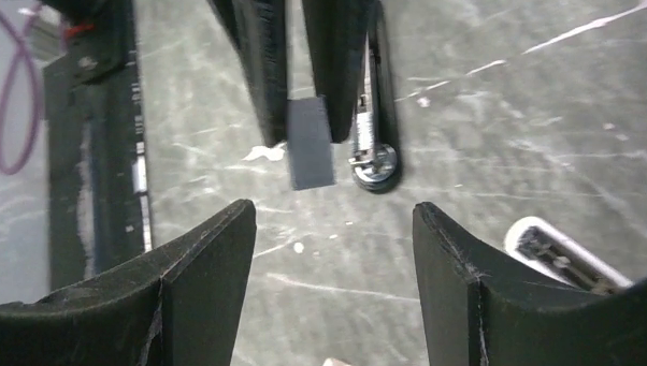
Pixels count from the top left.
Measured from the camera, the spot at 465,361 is 8.4 cm away.
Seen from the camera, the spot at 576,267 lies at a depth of 26.7 cm.
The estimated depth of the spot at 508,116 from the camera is 30.9 cm.
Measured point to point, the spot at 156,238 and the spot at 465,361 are 37.0 cm apart.
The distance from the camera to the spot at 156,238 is 41.3 cm.
